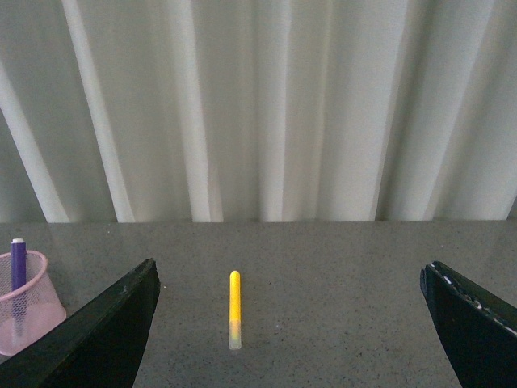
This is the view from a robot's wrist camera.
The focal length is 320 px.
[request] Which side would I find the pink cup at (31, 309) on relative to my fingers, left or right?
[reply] I'd say left.
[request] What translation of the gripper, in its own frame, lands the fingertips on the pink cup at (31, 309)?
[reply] Move the gripper 27.4 centimeters to the left, 22.8 centimeters down and 18.0 centimeters forward.
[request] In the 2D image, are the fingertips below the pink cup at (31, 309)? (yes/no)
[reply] No.
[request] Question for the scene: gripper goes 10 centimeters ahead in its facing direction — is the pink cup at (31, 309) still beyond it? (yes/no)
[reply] yes
